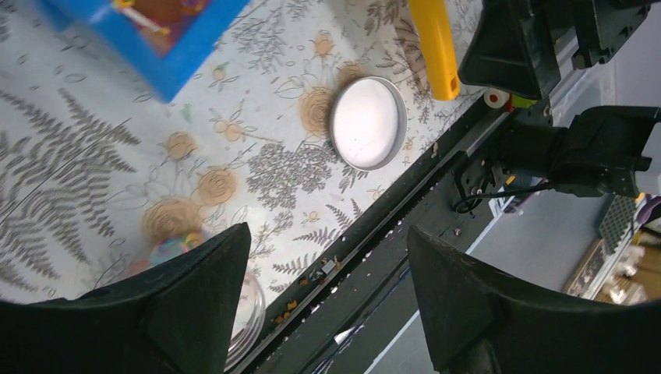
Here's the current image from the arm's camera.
L/R offset to the lid located at column 368, row 122: right 1.4 inches
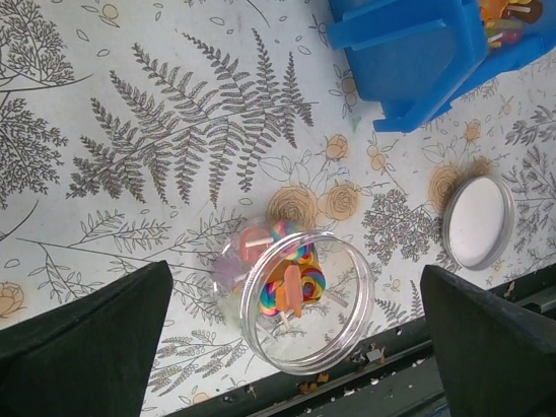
L/R offset to the blue bin located at column 415, row 52: right 2.6 inches
